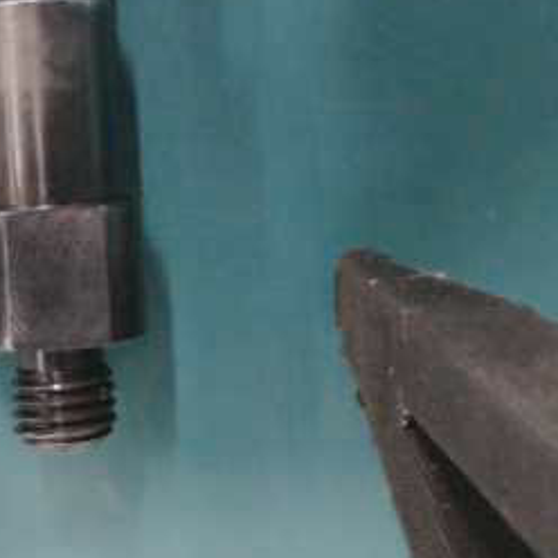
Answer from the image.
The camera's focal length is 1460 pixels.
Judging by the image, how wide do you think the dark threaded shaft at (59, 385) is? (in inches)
about 0.4 in
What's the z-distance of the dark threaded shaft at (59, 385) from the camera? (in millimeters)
about 161 mm
